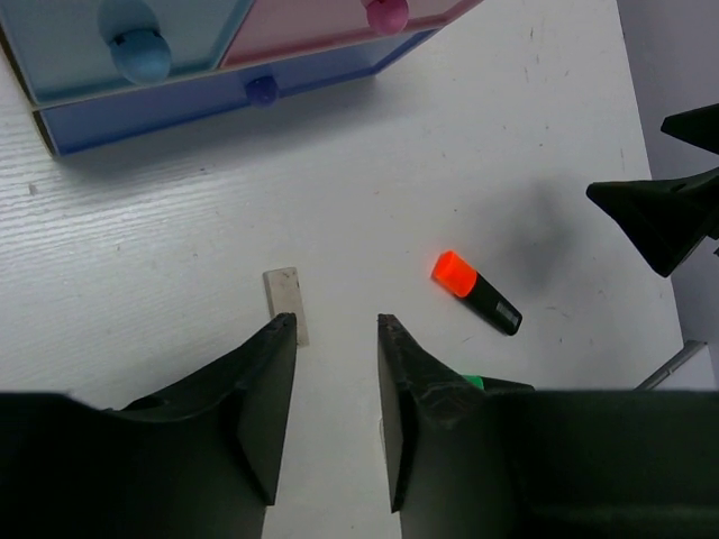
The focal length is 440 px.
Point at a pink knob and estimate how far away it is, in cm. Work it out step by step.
Position in the image: (380, 21)
Edge pixels: (367, 17), (408, 17)
Span in pixels = 408 − 367 = 41 px
Actual span ≈ 1.8 cm
Distance from the camera = focal length × actual span / span in pixels = 440 × 1.8 / 41 = 19.3 cm
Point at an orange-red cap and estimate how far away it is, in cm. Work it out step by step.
Position in the image: (453, 272)
Edge pixels: (438, 260), (472, 288)
Span in pixels = √((472 − 438)² + (288 − 260)²) = 44 px
Actual span ≈ 3.7 cm
Distance from the camera = focal length × actual span / span in pixels = 440 × 3.7 / 44 = 37.0 cm
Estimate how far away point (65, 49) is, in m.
0.14
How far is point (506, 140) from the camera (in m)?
0.41
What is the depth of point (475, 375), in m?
0.39
